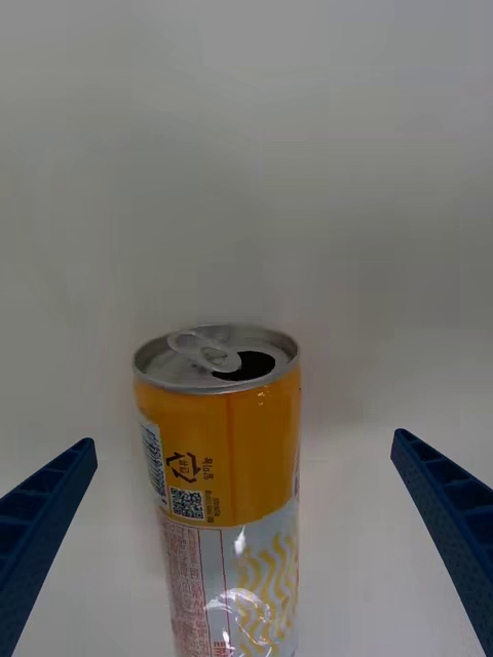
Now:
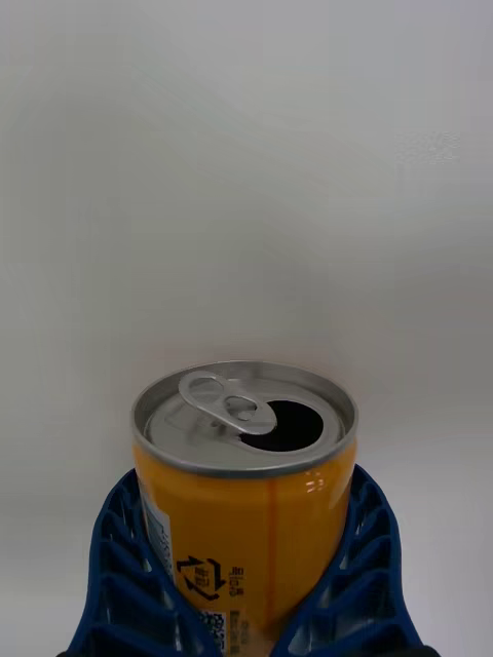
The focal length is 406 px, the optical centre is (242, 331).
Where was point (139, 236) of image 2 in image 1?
[147, 263]
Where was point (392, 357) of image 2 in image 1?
[354, 354]
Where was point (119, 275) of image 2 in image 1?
[133, 294]
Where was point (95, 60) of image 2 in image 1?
[108, 129]
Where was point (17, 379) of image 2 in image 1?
[55, 377]
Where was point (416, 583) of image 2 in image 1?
[384, 538]
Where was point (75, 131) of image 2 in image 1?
[95, 184]
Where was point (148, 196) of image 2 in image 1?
[153, 232]
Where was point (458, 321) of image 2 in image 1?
[405, 324]
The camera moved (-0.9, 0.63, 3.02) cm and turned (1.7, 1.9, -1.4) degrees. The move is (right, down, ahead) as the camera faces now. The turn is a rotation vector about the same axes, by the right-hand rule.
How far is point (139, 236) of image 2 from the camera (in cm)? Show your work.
Same point in image 1: (147, 263)
Lens distortion: small
Corrected for the turn = (147, 263) rotated by (-1.7, -1.9, 1.4) degrees = (135, 272)
Parallax in y = 272 − 236 = 36 px
Pixels from centre = 272 − 331 = -59 px
Depth = (focal length × move down − pixels from centre × move ahead) / parallax = (406 × 0.63 − (-59) × 3.02) / 36 = (255.78 − (-178.18)) / 36 = 433.96 / 36 = 12.1 cm
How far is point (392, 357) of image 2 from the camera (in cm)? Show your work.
Same point in image 1: (354, 354)
Lens distortion: small
Corrected for the turn = (354, 354) rotated by (-1.7, -1.9, 1.4) degrees = (339, 368)
Parallax in x = 339 − 392 = -53 px
Pixels from centre = 339 − 242 = 97 px
Depth = (focal length × move right − pixels from centre × move ahead) / parallax = (406 × (-0.9) − 97 × 3.02) / (-53) = (-365.4 − 292.94) / (-53) = -658.34 / (-53) = 12.4 cm
